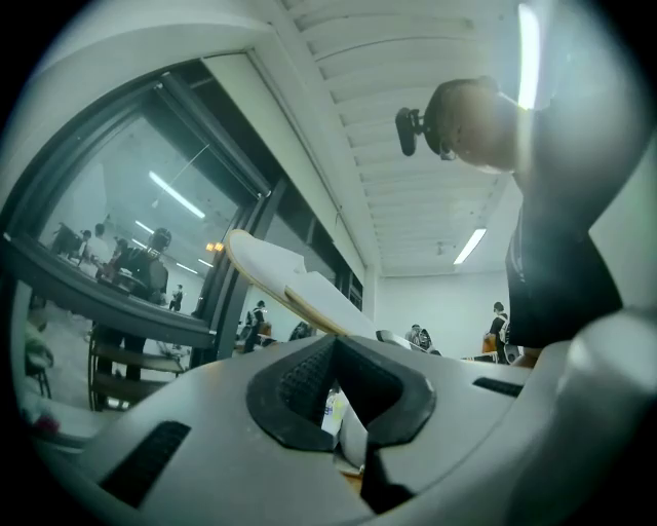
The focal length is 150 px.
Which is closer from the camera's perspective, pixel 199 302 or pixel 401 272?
pixel 199 302

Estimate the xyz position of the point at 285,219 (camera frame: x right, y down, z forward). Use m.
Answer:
(-0.412, -0.388, 1.368)

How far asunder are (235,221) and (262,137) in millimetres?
508

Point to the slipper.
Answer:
(298, 293)

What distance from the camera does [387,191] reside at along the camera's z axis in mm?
1859

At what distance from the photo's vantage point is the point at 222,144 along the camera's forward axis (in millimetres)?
524

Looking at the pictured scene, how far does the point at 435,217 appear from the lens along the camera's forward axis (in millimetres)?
2066

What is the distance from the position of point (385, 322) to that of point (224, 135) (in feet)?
12.407

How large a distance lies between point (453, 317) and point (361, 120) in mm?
3892

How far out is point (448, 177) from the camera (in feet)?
4.789

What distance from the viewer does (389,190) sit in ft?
6.035

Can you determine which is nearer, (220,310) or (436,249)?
(220,310)

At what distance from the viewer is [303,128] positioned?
3.326 feet

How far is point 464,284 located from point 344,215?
3.416 m

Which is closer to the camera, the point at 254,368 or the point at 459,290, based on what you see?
the point at 254,368

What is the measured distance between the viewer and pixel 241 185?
2.288 ft

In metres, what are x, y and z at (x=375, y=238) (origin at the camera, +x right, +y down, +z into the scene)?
(0.813, -0.418, 2.770)

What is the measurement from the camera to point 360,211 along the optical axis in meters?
1.985
